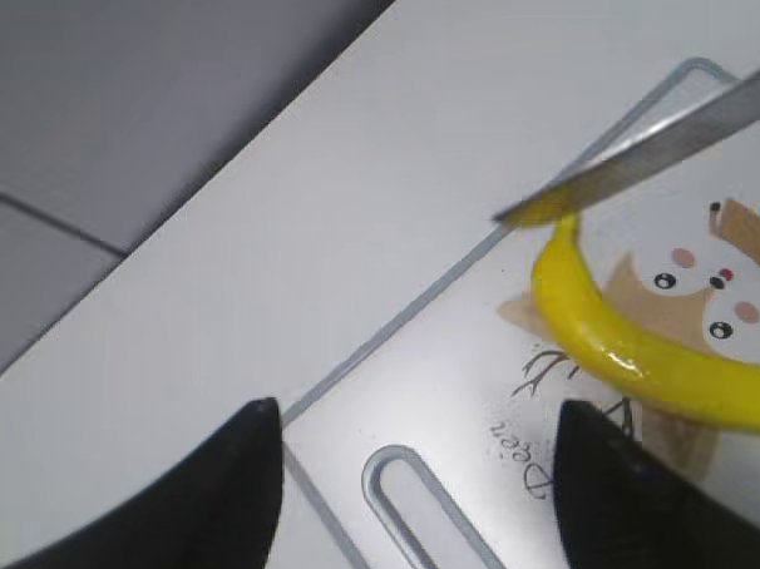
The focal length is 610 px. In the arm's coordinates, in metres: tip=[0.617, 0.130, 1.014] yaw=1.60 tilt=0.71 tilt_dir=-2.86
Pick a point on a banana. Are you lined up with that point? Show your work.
Banana: pixel (725, 394)
Where the gripper would land if it went straight down: (499, 474)
Offset right in the image ≈ 0.112 m
Offset up in the image ≈ 0.038 m
Image right, in the arm's axes = (cos(yaw), sin(yaw)) = (cos(1.60), sin(1.60)) = (-0.029, 1.000)
Image up, in the arm's axes = (-sin(yaw), cos(yaw)) = (-1.000, -0.029)
Move = offset right × image right + offset up × image up = 0.112 × (-0.029, 1.000) + 0.038 × (-1.000, -0.029) = (-0.041, 0.111) m
Goal = tip + move = (0.617, 0.130) + (-0.041, 0.111) = (0.576, 0.241) m
Length of the move = √((-0.041)² + 0.111²) = 0.118 m
Lined up (within 0.02 m)? 0.118 ≥ 0.02, so no
